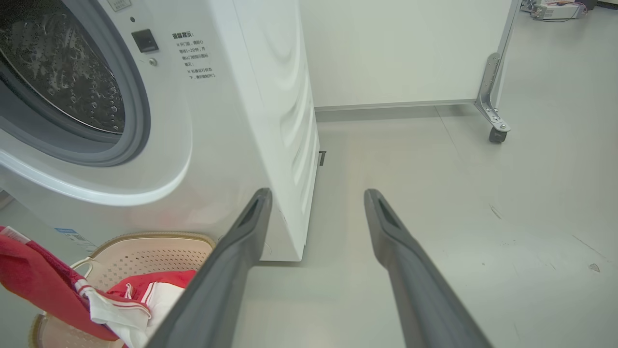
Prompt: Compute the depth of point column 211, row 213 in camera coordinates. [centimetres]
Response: 41.1 centimeters

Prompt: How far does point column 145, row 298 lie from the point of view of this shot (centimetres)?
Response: 44.1 centimeters

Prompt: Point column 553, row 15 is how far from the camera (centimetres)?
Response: 168.2 centimeters

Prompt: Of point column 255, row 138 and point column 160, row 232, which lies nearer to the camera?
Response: point column 255, row 138

